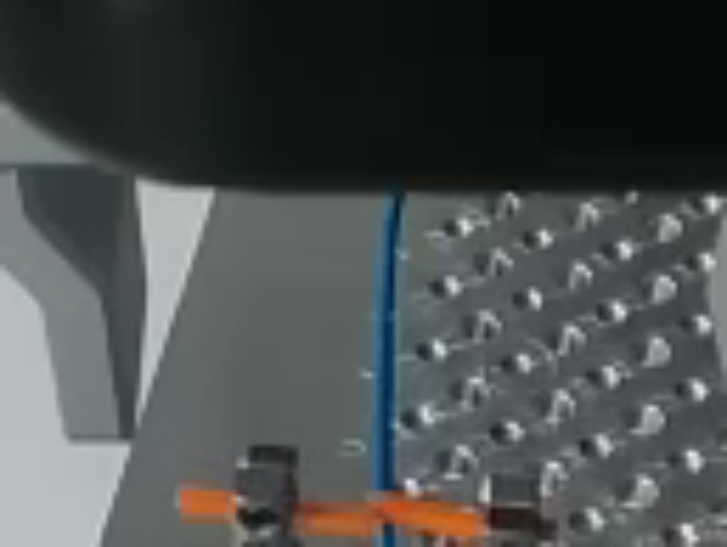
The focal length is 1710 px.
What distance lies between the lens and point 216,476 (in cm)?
37.5

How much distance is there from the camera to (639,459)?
38.0 cm

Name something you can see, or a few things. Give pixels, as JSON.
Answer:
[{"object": "blue cable", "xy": [386, 352]}]

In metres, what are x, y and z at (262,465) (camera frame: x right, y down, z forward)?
(-0.011, 0.020, 0.178)

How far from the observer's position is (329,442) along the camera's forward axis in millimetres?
382

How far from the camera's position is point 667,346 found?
1.318ft

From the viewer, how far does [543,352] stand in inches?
15.73

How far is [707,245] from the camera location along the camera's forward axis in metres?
0.423

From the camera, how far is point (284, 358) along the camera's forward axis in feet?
1.302

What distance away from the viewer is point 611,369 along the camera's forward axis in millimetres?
398
